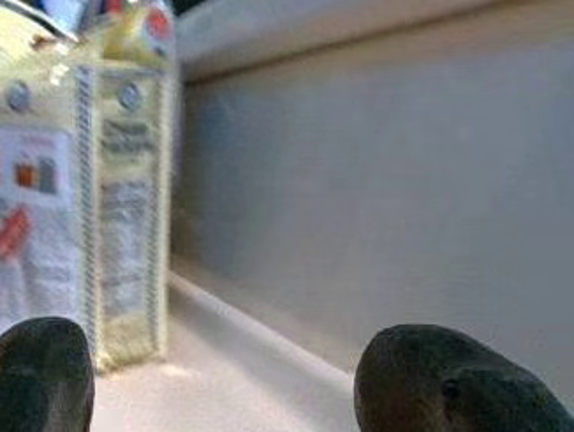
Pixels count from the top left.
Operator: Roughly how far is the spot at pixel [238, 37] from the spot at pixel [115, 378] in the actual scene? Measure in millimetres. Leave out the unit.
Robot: 216
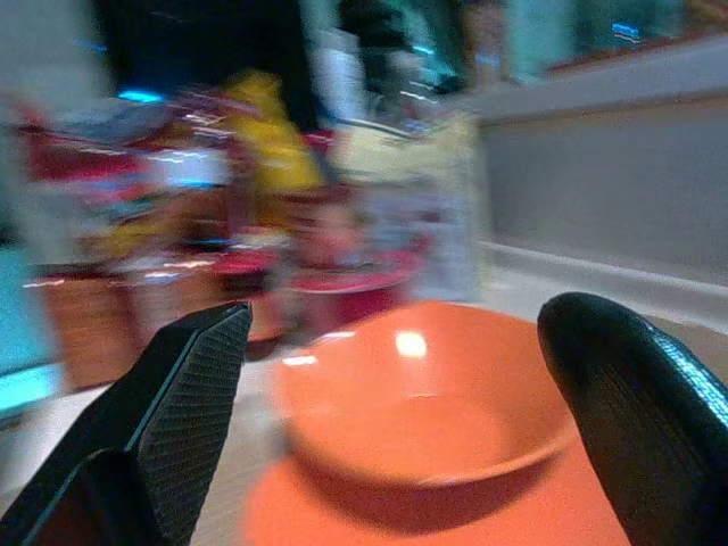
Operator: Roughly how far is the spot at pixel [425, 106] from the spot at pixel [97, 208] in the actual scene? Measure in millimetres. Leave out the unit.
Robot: 389
